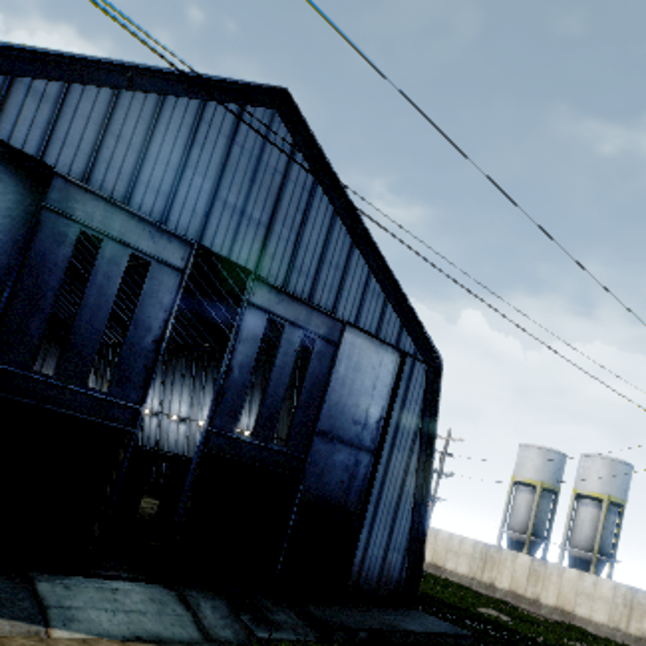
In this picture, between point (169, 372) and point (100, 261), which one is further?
point (169, 372)

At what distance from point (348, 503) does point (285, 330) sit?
25.3ft

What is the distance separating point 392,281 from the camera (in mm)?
26499

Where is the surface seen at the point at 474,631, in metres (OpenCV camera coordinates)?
(7.06, 14.36, 28.24)

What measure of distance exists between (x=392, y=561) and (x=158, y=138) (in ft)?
62.5

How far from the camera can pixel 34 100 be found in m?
17.7

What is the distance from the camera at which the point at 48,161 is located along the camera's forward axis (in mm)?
17924

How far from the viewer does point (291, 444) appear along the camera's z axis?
2301cm

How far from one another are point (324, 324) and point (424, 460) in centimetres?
858

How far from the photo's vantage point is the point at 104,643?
14.9 meters

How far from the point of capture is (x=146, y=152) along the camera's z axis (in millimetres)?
19760

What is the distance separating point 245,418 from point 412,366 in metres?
15.1

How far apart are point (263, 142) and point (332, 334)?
7302mm

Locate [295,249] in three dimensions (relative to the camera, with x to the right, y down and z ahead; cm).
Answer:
(-96, -259, 2342)

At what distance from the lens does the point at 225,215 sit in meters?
21.5

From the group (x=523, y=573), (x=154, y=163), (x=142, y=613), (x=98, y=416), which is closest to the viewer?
(x=142, y=613)

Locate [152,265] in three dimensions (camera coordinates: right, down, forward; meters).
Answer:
(-5.13, -1.68, 19.65)

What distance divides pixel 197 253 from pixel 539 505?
36267 mm

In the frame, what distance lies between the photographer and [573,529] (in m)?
49.1

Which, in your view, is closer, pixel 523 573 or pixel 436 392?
pixel 436 392

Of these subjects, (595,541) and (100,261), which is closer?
(100,261)

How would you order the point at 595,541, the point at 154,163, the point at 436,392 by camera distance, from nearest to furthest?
the point at 154,163, the point at 436,392, the point at 595,541

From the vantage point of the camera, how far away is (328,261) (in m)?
24.5
